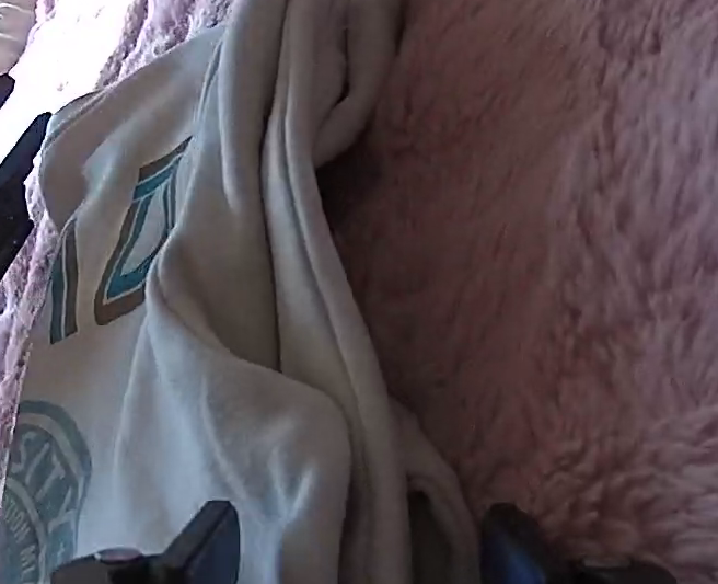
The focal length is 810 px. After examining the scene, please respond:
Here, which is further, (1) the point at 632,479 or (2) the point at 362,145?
(2) the point at 362,145

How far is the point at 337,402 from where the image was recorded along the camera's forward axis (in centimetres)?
16.9

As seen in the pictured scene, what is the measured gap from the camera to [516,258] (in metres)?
0.179

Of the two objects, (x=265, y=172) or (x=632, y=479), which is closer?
(x=632, y=479)

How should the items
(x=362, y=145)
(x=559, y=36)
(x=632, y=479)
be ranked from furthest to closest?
(x=362, y=145) > (x=559, y=36) > (x=632, y=479)

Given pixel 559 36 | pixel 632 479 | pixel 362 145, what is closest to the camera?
pixel 632 479

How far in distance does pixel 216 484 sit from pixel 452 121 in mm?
115

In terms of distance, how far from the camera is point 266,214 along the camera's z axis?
0.688 ft

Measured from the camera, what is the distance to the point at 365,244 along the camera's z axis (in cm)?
23.0

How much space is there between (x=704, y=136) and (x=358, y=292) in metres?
0.106

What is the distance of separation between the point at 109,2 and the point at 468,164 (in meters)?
0.736

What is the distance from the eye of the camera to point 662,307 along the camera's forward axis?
0.455 feet

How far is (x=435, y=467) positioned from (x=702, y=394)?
0.183 feet

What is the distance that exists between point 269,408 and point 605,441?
7.0 cm

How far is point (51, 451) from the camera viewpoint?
0.309m

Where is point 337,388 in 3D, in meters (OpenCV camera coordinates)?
(-0.004, 0.020, 0.170)

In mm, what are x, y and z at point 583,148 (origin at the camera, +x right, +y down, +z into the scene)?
(48, -31, 171)

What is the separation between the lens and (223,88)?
22.8 cm

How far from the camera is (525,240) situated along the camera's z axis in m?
0.178

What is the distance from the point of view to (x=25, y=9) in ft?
4.921

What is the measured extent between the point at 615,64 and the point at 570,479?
9.2 centimetres

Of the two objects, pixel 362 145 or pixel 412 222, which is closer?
pixel 412 222

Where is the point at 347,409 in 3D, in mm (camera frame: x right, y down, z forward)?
(-2, 24, 167)
